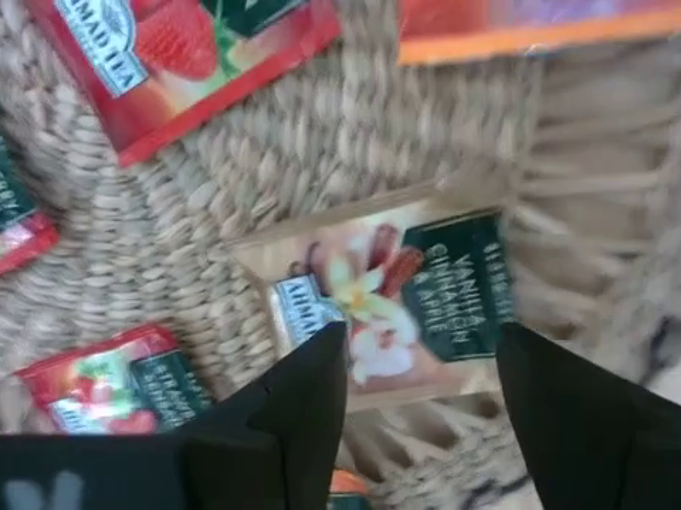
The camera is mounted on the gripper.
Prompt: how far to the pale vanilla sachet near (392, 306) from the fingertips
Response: Approximately 2.7 centimeters

